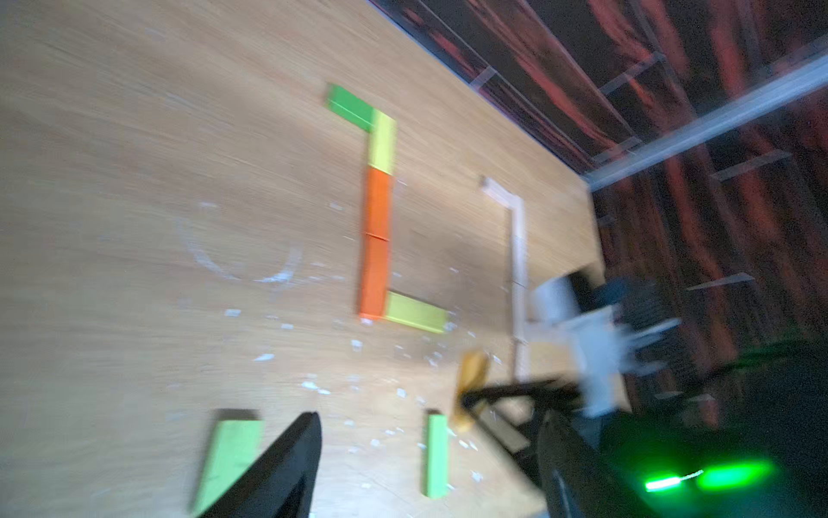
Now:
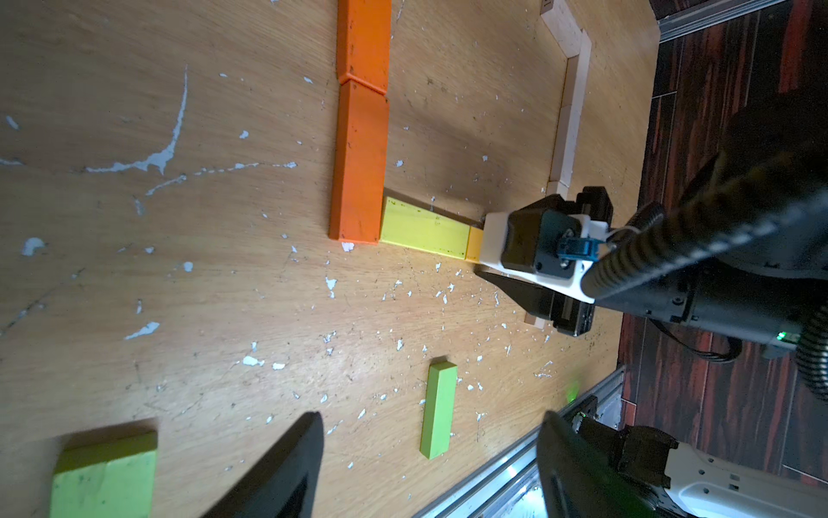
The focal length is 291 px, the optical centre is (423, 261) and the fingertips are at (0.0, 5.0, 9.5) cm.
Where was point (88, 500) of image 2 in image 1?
[231, 440]
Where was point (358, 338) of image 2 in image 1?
[373, 382]
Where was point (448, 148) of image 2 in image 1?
[430, 266]
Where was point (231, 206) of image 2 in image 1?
[308, 297]
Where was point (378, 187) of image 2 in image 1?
[384, 286]
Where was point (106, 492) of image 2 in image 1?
[238, 439]
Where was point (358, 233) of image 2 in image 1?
[372, 311]
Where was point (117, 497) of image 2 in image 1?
[242, 444]
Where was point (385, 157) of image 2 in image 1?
[387, 271]
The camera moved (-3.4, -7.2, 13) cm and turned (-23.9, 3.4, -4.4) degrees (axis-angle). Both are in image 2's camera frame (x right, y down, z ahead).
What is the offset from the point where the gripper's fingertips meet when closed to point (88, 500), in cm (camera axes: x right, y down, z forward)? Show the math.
Same point in image 1: (231, 440)
Lens distortion: small
Corrected for the turn = (231, 440) rotated by (23.9, -3.4, 4.4) degrees = (226, 291)
Shift in y = 291 - 500 = -209 px
Pixels from centre = 291 - 261 = 30 px
Depth = (focal length * move down - pixels from centre * move ahead) / shift = (291 * (-7.2) - 30 * 13) / (-209) = (-2095.2 - 390) / (-209) = -2485.2 / (-209) = 11.9 cm
Right of the camera: about -13.8 cm
Down from the camera: about 9.1 cm
Offset = (right, down, depth) - fingertips = (-13.8, 9.1, 11.9) - (0.0, 5.0, 9.5) = (-13.8, 4.1, 2.4) cm
Between the fingers? no
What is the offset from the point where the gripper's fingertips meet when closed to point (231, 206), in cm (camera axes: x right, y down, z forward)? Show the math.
Same point in image 1: (308, 297)
Lens distortion: small
Corrected for the turn = (308, 297) rotated by (23.9, -3.4, 4.4) degrees = (284, 162)
Shift in x = 284 - 231 = 53 px
Pixels from centre = 284 - 423 = -139 px
Depth = (focal length * move right - pixels from centre * move ahead) / shift = (291 * (-3.4) - (-139) * 13) / 53 = (-989.4 - (-1807)) / 53 = 817.6 / 53 = 15.4 cm
Right of the camera = (x - centre x) * depth / focal length = (231 - 423) * 15.4 / 291 = -10.2 cm
Down from the camera = (y - centre y) * depth / focal length = (206 - 261) * 15.4 / 291 = -2.9 cm
Offset = (right, down, depth) - fingertips = (-10.2, -2.9, 15.4) - (0.0, 5.0, 9.5) = (-10.2, -7.9, 5.9) cm
Between the fingers? no
